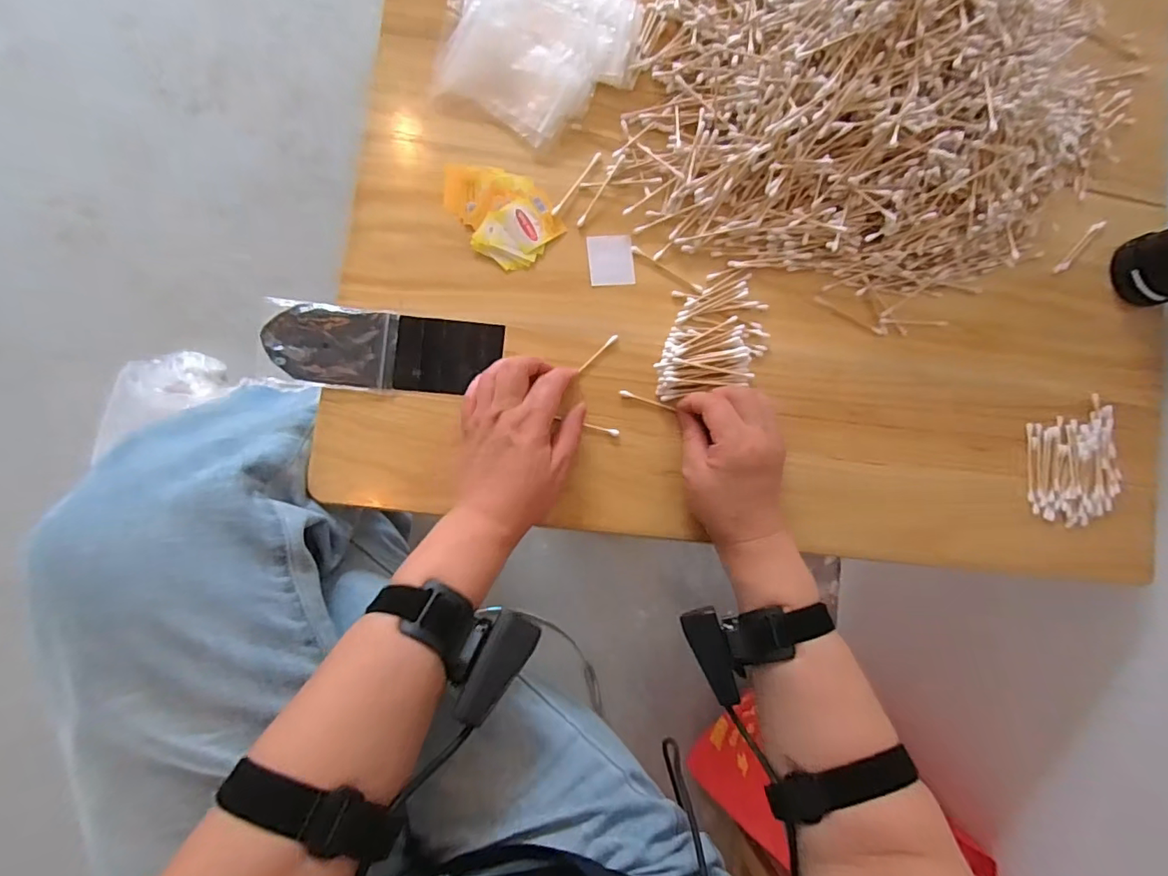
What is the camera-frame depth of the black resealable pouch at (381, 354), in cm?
42.0
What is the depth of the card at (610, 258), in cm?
45.8
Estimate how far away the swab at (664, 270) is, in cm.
46.4
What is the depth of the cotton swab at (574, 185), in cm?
45.4
